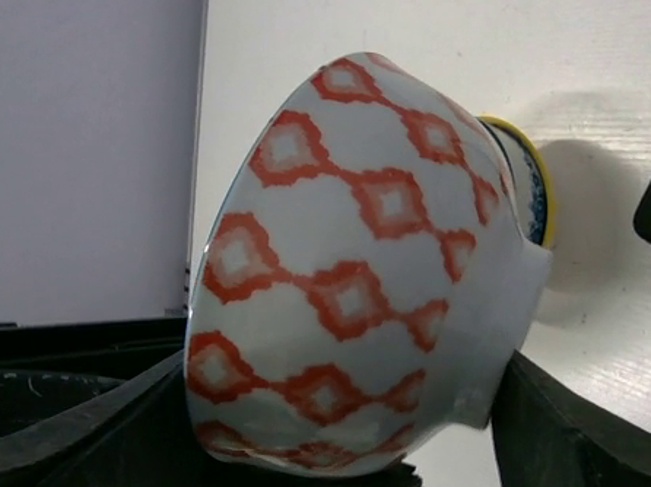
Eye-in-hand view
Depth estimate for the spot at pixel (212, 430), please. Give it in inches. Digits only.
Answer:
4.7
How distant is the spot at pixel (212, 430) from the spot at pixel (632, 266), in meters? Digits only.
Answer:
0.298
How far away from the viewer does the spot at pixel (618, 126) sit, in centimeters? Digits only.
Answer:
34.2
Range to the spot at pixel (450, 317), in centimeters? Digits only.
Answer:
11.3
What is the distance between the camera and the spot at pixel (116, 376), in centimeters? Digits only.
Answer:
17.6
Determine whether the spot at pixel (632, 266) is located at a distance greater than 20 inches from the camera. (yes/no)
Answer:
No
